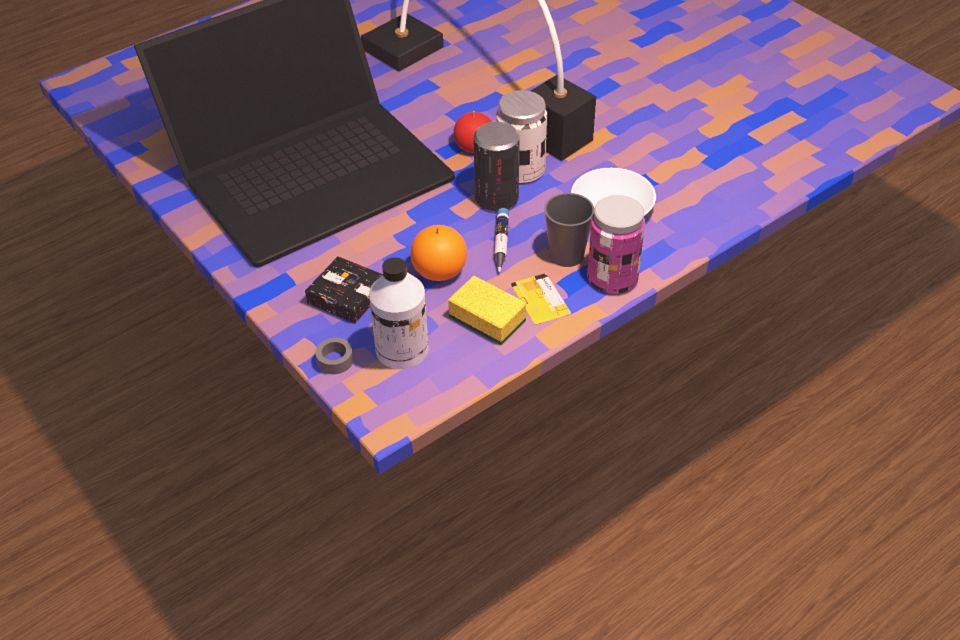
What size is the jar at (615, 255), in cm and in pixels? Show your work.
True size: about 13.6 cm
Endpoints: (612, 292), (620, 195)
Size in the image = sqrt((620 - 612)^2 + (292 - 195)^2) = 97 px
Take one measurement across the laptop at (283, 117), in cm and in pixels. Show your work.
True size: about 34.3 cm
Endpoints: (179, 164), (371, 78)
Size in the image = sqrt((371 - 179)^2 + (164 - 78)^2) = 210 px
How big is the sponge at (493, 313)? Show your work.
True size: about 9.7 cm
Endpoints: (455, 292), (518, 327)
Size in the image = sqrt((518 - 455)^2 + (327 - 292)^2) = 72 px
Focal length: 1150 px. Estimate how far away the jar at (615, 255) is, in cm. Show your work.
Depth = focal length * true size / size in the image = 1150 * 13.6 / 97 = 161.2 cm
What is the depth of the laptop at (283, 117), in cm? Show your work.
Depth = focal length * true size / size in the image = 1150 * 34.3 / 210 = 187.8 cm
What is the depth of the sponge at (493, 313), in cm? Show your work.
Depth = focal length * true size / size in the image = 1150 * 9.7 / 72 = 154.9 cm
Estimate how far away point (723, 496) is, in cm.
217.1
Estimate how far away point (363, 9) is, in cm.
210.1
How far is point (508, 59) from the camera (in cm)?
198.3
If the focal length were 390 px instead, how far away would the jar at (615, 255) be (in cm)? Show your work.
Depth = focal length * true size / size in the image = 390 * 13.6 / 97 = 54.7 cm
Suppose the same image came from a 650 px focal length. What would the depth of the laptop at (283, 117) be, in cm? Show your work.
Depth = focal length * true size / size in the image = 650 * 34.3 / 210 = 106.2 cm
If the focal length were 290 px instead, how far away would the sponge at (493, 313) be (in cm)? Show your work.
Depth = focal length * true size / size in the image = 290 * 9.7 / 72 = 39.1 cm
